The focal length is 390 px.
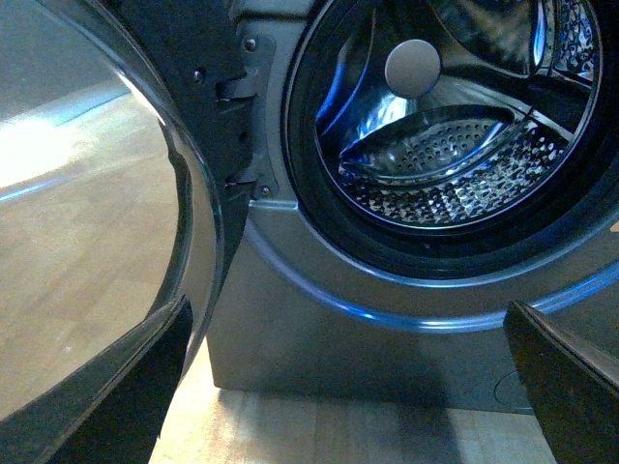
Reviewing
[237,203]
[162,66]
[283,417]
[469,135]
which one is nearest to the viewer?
[162,66]

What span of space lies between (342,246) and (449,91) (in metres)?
0.477

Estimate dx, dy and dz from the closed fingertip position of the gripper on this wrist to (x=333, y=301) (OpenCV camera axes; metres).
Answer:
(0.021, 0.064, 0.401)

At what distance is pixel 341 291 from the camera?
498 millimetres

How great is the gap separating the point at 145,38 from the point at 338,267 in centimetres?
32.2

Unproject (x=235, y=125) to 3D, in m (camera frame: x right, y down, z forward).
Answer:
(-0.066, -0.100, 0.344)

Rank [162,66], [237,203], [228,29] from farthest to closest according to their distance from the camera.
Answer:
[237,203] → [228,29] → [162,66]

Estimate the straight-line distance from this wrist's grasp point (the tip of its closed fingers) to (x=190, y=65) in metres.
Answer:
0.239

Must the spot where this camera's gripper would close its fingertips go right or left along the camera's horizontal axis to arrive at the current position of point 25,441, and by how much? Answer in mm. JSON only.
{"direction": "left", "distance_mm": 52}

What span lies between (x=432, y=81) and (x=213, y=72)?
22.14 inches

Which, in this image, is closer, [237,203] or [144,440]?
[144,440]

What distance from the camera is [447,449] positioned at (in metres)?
0.577

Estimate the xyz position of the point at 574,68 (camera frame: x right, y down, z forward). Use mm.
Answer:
(455, -290, 654)

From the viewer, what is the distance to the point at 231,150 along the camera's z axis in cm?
34.7

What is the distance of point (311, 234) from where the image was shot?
17.86 inches

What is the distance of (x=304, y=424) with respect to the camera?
609mm

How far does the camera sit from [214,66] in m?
0.298

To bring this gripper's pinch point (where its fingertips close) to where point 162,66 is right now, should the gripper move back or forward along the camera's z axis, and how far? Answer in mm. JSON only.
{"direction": "forward", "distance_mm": 144}

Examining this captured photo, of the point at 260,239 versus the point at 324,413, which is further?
the point at 324,413

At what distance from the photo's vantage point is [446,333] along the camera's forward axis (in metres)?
0.506

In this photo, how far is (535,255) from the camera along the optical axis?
0.460 metres

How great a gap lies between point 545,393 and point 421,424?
0.604m

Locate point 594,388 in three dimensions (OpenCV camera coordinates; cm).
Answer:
(5.3, 2.8, 7.1)

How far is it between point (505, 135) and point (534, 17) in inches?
8.26

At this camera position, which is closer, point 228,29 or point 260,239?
point 228,29

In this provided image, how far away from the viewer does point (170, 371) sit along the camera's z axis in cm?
8.8

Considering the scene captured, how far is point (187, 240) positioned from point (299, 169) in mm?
160
